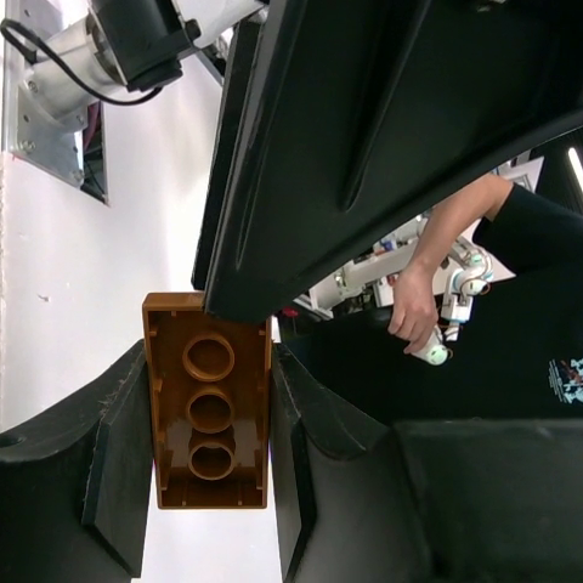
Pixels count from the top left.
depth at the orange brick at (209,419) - 13.3cm
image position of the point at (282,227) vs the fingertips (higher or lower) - higher
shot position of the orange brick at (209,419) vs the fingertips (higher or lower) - lower
